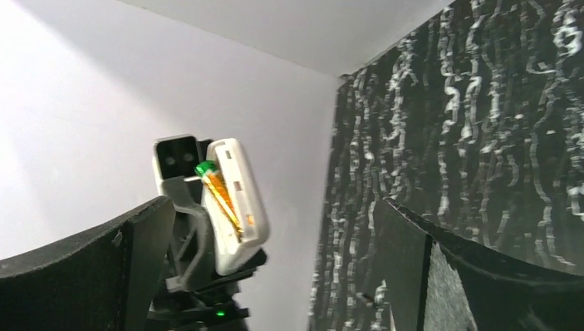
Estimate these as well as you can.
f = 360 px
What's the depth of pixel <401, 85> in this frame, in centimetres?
69.9cm
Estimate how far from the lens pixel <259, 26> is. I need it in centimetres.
82.1cm
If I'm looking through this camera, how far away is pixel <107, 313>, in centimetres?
9.5cm
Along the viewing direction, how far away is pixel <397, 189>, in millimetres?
631mm
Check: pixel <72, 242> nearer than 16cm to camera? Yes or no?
yes
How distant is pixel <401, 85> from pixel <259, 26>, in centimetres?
35.2cm
